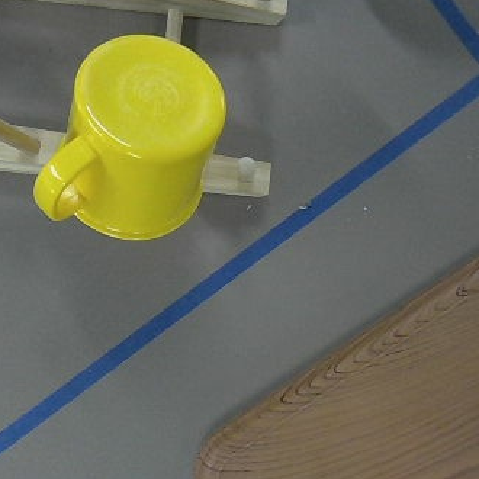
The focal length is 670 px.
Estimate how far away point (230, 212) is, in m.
0.390
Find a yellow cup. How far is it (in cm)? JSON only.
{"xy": [125, 169], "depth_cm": 28.4}
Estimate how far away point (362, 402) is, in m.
0.374
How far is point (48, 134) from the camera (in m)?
0.342
